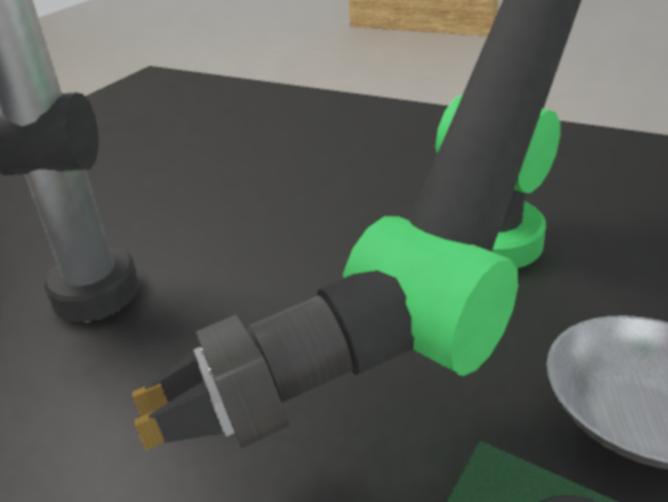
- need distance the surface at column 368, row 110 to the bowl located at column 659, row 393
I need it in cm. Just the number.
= 64.1
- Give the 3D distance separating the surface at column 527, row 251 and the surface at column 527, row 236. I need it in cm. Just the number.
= 1.5
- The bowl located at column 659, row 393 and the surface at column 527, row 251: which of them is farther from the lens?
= surface at column 527, row 251
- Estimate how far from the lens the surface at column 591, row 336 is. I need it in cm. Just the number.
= 55.2
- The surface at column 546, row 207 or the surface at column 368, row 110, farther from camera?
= surface at column 368, row 110
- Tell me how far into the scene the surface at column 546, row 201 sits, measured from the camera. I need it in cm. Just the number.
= 77.8
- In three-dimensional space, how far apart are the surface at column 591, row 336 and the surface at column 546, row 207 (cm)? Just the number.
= 24.9
